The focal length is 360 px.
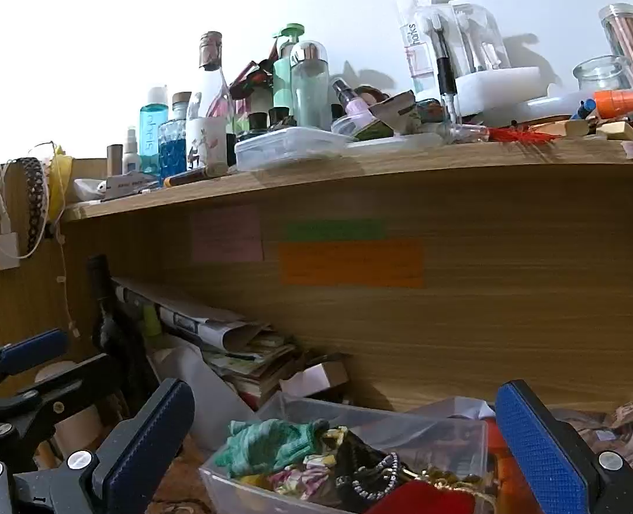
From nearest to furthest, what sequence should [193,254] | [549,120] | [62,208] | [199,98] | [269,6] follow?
[549,120], [199,98], [62,208], [269,6], [193,254]

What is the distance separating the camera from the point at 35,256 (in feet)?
1.305

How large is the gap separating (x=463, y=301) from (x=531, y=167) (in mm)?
256

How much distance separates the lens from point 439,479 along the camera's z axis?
252 millimetres

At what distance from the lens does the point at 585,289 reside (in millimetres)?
349

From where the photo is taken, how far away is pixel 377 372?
1.612ft

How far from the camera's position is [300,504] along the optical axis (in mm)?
248

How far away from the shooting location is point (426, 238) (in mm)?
432

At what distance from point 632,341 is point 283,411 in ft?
1.546

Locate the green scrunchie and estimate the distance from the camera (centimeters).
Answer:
(263, 446), 30.7 centimeters

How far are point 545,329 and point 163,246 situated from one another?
636mm

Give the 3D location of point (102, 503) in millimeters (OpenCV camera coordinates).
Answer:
(-49, 53, 56)

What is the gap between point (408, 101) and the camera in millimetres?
198

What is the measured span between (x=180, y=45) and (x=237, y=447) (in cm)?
66.5

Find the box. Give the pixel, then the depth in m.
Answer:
(295, 510), 0.251 m

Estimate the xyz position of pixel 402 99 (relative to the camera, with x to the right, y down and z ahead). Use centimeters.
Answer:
(4.9, -9.5, 19.7)

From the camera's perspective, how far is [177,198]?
0.309 m

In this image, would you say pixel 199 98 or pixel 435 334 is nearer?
pixel 199 98

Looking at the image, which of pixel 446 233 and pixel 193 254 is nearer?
pixel 446 233
